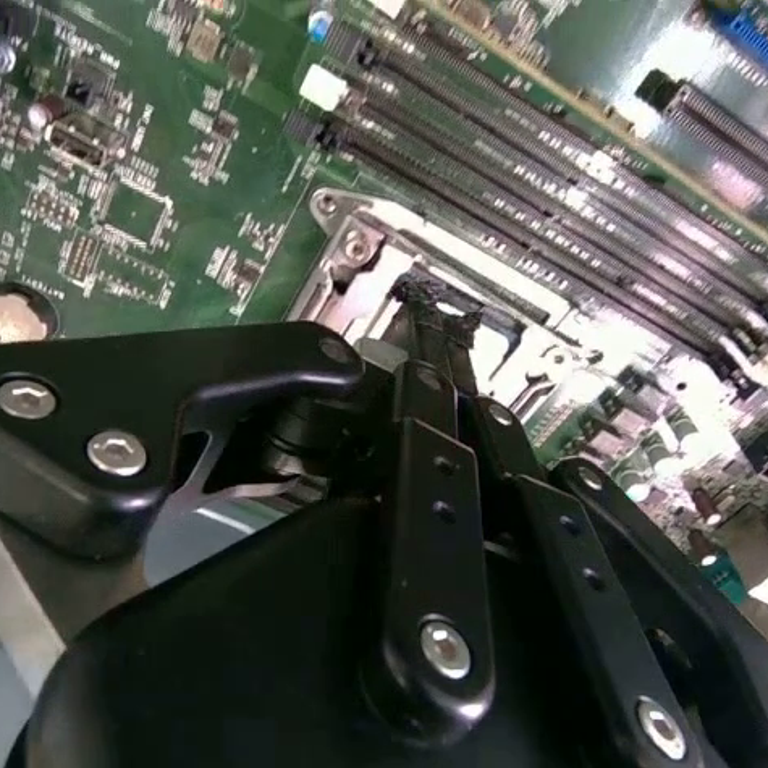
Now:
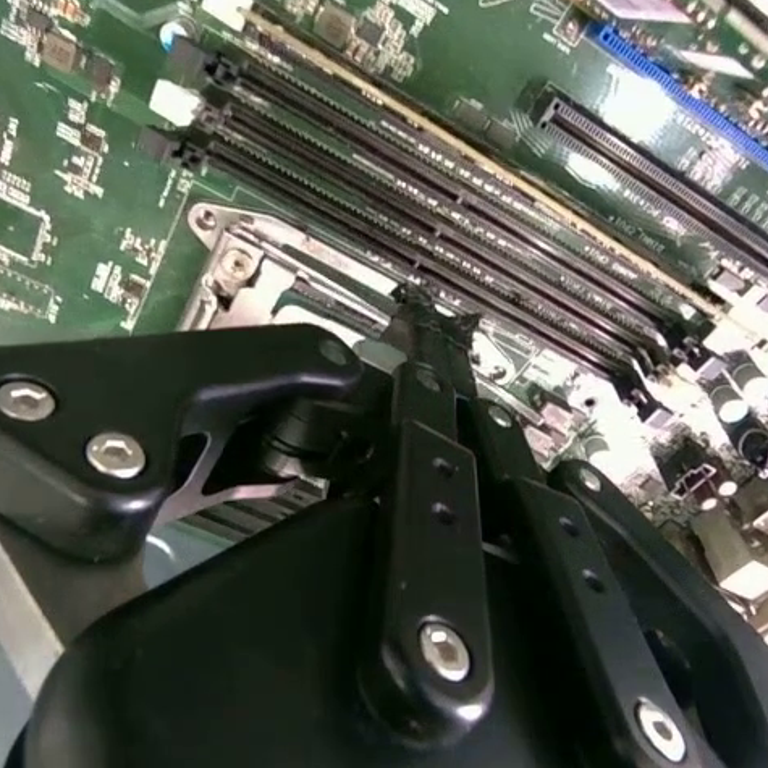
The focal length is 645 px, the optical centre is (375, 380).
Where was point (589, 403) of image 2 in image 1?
[680, 387]
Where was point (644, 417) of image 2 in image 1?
[744, 398]
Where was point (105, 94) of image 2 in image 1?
[241, 82]
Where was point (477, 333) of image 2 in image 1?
[581, 319]
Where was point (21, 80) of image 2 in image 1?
[161, 68]
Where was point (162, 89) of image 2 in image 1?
[315, 74]
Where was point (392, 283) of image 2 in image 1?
[502, 267]
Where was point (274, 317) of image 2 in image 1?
[387, 300]
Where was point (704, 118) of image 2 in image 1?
out of view
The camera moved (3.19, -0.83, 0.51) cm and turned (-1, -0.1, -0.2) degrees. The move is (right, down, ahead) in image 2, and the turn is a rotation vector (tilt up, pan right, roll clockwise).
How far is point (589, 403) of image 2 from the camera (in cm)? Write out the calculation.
In image 1: (680, 387)
Lens distortion: small
Without the rotation = (680, 387) rotated by (1, 0.1, 0.2) degrees = (681, 377)
Shift in x = 681 - 589 = 92 px
Pixels from centre = 681 - 375 = 306 px
Depth = (focal length · move right - pixels from centre · move ahead) / shift = (645 · 3.19 - 306 · 0.51) / 92 = (2057.55 - 156.06) / 92 = 1901.49 / 92 = 20.7 cm
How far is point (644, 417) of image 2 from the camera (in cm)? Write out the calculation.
In image 1: (744, 398)
Lens distortion: small
Without the rotation = (744, 398) rotated by (1, 0.1, 0.2) degrees = (745, 388)
Shift in x = 745 - 644 = 101 px
Pixels from centre = 745 - 375 = 370 px
Depth = (focal length · move right - pixels from centre · move ahead) / shift = (645 · 3.19 - 370 · 0.51) / 101 = (2057.55 - 188.7) / 101 = 1868.85 / 101 = 18.5 cm
